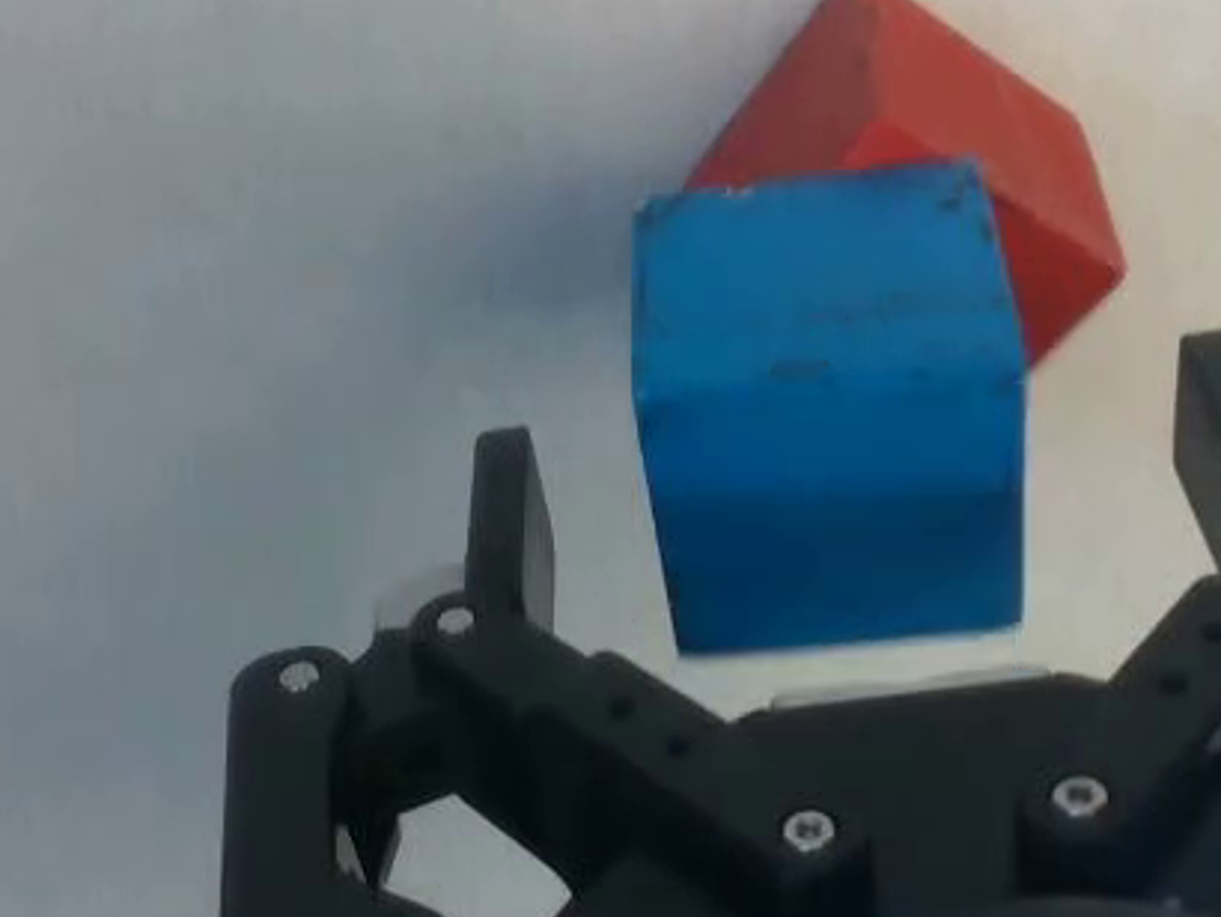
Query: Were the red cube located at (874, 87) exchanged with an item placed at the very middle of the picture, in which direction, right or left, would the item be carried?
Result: right
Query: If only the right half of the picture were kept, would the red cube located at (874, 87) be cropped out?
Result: no
